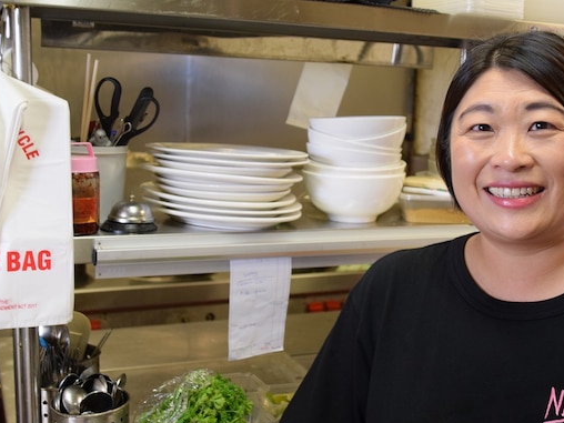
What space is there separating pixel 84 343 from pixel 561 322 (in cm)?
109

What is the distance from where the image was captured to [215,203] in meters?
1.60

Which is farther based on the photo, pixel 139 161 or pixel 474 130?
pixel 139 161

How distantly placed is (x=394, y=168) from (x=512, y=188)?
0.69 meters

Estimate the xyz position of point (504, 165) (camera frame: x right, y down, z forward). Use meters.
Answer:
(0.33, -0.07, 1.10)

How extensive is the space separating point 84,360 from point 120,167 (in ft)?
1.41

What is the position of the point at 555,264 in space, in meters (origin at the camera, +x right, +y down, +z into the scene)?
(0.43, 0.08, 1.17)

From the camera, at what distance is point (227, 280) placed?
11.9 feet

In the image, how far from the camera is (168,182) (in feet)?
5.42

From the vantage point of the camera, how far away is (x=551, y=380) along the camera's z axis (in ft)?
3.64

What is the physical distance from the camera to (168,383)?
5.65ft

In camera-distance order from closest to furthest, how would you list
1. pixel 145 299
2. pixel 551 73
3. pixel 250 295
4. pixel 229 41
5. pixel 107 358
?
pixel 551 73 < pixel 250 295 < pixel 229 41 < pixel 107 358 < pixel 145 299

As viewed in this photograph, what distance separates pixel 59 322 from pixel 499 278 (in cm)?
79

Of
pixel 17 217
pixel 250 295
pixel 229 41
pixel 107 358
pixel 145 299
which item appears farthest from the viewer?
pixel 145 299

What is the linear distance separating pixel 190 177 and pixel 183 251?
167mm

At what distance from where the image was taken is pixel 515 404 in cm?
113

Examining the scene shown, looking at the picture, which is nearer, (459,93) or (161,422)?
(459,93)

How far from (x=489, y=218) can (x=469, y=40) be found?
2.62ft

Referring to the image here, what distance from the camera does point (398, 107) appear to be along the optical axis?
4.27 meters

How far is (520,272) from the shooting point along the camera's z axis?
1183mm

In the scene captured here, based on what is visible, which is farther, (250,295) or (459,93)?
(250,295)

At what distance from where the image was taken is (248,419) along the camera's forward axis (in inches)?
67.7

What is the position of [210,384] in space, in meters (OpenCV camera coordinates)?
(-0.14, 0.35, 1.55)
